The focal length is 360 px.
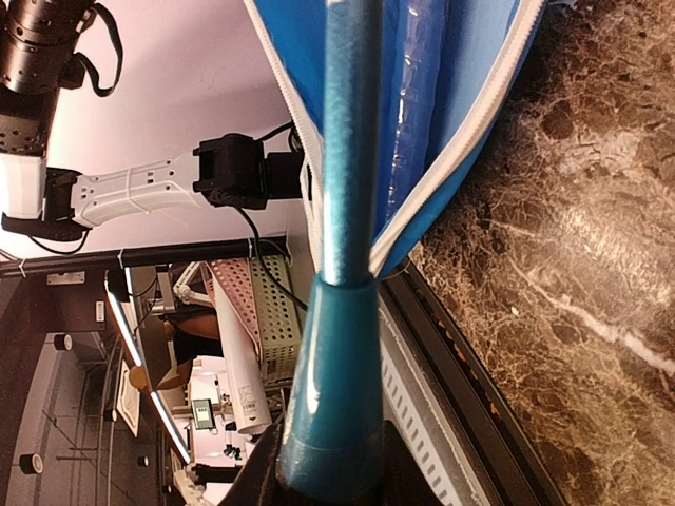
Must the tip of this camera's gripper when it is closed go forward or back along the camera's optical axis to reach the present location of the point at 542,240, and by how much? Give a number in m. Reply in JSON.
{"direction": "forward", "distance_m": 0.042}

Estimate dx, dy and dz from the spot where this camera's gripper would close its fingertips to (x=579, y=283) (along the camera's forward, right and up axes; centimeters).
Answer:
(2.3, 9.7, 4.1)

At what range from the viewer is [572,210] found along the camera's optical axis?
0.118 metres

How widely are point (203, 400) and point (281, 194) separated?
10.781ft

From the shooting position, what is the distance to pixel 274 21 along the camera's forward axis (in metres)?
0.138

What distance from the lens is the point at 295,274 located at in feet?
2.247

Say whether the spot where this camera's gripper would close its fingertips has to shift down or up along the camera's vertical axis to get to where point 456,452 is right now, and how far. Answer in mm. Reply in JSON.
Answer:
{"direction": "down", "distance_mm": 77}

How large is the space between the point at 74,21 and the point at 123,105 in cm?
44.0

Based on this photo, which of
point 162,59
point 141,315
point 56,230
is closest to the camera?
point 56,230

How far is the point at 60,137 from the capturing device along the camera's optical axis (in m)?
0.517

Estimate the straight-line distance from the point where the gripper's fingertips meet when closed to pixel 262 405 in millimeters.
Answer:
556

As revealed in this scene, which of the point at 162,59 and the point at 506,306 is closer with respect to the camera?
the point at 506,306

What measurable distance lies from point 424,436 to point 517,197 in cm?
18.8

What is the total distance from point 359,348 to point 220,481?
1021 millimetres

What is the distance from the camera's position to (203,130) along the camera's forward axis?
0.598m

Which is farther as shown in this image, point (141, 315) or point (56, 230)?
point (141, 315)

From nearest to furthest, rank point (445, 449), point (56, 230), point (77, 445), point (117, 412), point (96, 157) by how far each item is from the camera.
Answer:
point (445, 449) < point (56, 230) < point (96, 157) < point (77, 445) < point (117, 412)

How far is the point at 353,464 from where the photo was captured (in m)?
0.063

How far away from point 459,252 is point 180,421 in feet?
12.193

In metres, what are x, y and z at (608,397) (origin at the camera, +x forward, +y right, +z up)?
(0.101, 0.106, -0.054)

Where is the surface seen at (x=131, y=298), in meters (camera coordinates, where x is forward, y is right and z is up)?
(0.790, -0.480, -0.110)

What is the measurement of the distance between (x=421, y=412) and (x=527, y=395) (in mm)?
115

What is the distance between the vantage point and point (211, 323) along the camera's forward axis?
1505 millimetres

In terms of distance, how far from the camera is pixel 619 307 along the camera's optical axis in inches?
3.89

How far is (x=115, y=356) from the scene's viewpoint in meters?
4.400

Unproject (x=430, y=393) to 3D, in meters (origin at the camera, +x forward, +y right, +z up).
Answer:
(0.233, 0.072, -0.098)
